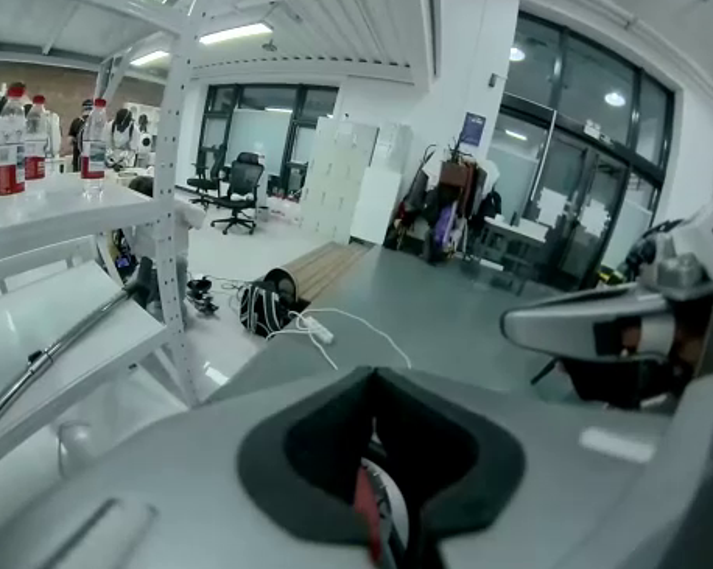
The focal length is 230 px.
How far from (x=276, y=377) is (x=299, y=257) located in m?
1.997

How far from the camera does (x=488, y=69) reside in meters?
2.190

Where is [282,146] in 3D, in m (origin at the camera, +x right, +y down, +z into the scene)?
(-1.412, -2.526, 3.805)

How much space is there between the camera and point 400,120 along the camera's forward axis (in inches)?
112.51

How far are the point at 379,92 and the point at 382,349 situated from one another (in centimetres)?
355.1

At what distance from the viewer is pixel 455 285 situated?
8.194 feet

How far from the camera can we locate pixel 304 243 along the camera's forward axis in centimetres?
323.1

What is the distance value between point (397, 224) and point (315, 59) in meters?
3.132

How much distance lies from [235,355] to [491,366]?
1.604 meters

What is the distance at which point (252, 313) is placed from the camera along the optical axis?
149.1 cm

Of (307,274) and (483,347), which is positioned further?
(307,274)

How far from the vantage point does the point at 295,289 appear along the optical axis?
170.8 centimetres

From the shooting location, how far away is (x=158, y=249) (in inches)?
19.00

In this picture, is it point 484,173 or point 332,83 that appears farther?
point 332,83

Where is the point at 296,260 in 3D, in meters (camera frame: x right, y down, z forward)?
(-0.653, -0.255, 2.507)

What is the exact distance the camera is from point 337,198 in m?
3.200

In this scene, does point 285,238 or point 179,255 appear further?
point 285,238

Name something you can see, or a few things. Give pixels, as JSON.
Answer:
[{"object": "vacuum cleaner", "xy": [374, 507]}]
